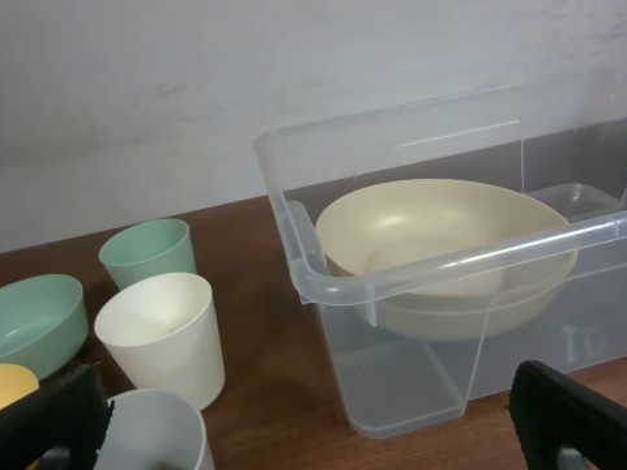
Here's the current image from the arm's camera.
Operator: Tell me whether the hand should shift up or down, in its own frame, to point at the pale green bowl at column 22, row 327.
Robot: down
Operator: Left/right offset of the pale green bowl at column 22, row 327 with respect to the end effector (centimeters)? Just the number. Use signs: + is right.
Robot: -29
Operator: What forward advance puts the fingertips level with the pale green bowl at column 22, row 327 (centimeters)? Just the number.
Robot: 26
